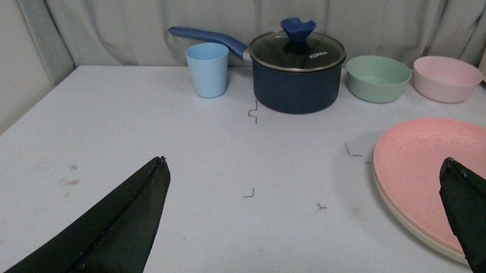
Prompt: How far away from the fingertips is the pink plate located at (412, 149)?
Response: 43.5 cm

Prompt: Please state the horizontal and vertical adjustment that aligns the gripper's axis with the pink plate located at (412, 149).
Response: 20.3 cm to the right; 24.6 cm down

